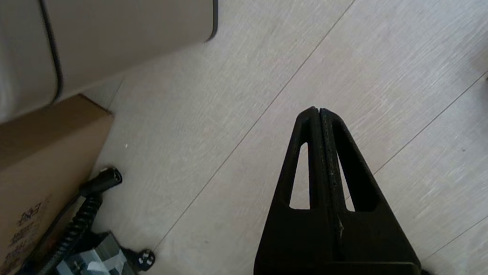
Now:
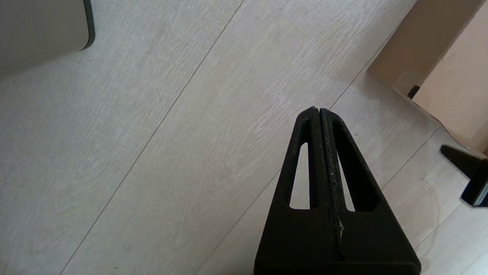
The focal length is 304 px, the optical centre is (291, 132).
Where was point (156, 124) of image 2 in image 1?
[257, 115]
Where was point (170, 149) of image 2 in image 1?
[267, 141]
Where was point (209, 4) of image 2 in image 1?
[322, 2]
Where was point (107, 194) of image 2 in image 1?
[208, 174]
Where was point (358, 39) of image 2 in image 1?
[480, 43]
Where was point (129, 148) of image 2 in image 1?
[232, 135]
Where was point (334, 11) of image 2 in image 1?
[455, 11]
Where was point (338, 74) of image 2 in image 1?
[451, 80]
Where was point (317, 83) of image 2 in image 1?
[424, 88]
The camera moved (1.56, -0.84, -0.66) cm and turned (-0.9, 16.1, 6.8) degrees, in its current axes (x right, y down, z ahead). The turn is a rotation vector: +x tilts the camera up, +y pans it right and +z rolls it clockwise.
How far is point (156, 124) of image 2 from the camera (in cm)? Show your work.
Same point in image 1: (257, 115)
Lens distortion: small
Without the rotation = (257, 115) rotated by (0.9, -16.1, -6.8) degrees = (163, 119)
Parallax in x = 163 - 156 = 7 px, too small to triangulate
Depth by eye ≈ 46.3 cm
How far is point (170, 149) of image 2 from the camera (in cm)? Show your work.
Same point in image 1: (267, 141)
Lens distortion: small
Without the rotation = (267, 141) rotated by (0.9, -16.1, -6.8) degrees = (178, 145)
Parallax in x = 178 - 170 = 8 px, too small to triangulate
Depth by eye ≈ 48.6 cm
